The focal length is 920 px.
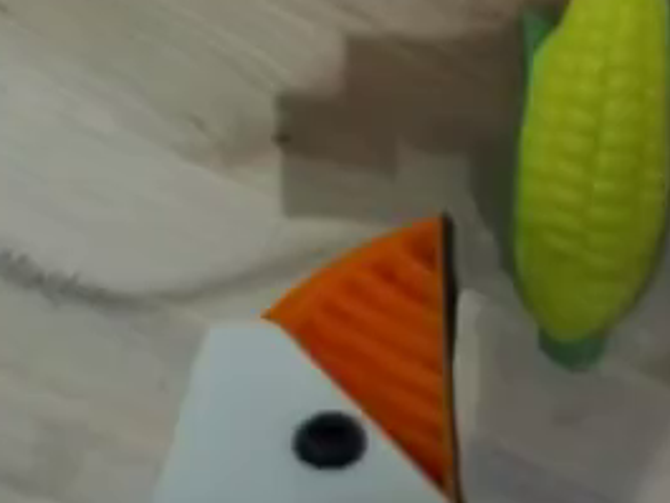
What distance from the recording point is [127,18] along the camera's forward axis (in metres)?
0.21

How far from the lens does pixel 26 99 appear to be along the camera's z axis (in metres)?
0.23

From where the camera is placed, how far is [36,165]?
23.6 centimetres

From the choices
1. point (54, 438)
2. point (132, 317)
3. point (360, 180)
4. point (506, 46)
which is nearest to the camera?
point (506, 46)

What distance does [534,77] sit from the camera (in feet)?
0.62

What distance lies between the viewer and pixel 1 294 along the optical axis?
10.23 inches

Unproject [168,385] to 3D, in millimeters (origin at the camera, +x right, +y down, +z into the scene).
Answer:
(-47, 38, 271)

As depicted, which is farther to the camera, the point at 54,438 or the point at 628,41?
the point at 54,438

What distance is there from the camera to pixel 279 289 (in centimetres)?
24.8

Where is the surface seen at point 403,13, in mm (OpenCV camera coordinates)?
(15, -53, 202)

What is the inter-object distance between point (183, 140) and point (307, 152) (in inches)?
1.17

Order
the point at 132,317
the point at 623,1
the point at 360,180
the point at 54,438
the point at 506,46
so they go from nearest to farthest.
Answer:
the point at 623,1
the point at 506,46
the point at 360,180
the point at 132,317
the point at 54,438

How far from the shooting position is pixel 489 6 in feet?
0.65

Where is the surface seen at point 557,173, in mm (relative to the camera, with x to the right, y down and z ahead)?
(46, -16, 186)

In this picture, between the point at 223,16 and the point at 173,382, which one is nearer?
the point at 223,16

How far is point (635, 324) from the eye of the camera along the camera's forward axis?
0.24m

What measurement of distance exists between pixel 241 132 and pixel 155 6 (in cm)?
3.4

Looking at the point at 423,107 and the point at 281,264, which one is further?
the point at 281,264

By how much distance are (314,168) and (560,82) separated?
6.9 centimetres

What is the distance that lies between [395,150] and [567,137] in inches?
1.98

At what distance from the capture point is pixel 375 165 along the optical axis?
223 mm

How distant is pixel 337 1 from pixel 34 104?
0.08m

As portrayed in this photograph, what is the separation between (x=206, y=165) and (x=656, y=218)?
4.25 inches
